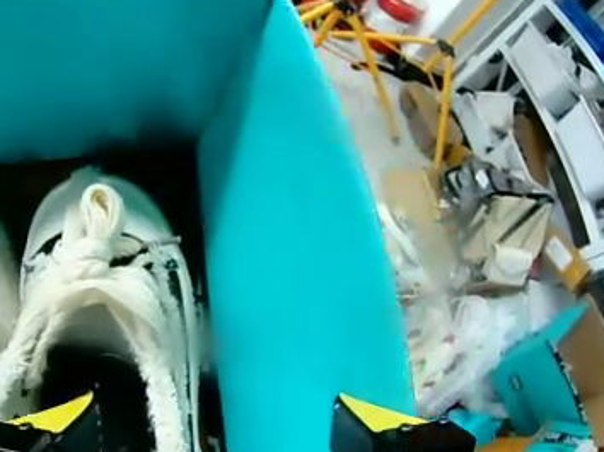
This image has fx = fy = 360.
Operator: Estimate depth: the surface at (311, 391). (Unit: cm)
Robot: 11.9 cm
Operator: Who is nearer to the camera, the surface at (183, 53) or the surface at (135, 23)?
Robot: The surface at (135, 23)
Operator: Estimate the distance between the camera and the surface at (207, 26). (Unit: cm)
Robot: 15.5 cm
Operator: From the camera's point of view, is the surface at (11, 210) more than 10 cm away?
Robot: Yes
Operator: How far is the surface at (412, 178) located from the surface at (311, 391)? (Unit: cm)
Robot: 150.2 cm
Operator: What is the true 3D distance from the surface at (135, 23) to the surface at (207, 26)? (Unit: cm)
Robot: 3.5 cm
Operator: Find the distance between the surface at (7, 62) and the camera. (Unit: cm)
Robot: 12.3 cm
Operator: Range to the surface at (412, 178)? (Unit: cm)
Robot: 151.7 cm
